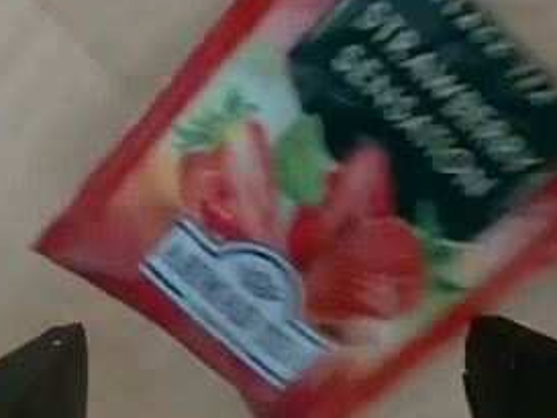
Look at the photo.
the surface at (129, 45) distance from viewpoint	4.2 in
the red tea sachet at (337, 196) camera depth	4.3 in
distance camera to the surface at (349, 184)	4.3 in
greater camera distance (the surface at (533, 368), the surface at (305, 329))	The surface at (305, 329)
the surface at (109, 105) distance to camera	4.4 in
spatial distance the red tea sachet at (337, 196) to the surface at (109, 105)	1.6 in
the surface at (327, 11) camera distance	4.0 in
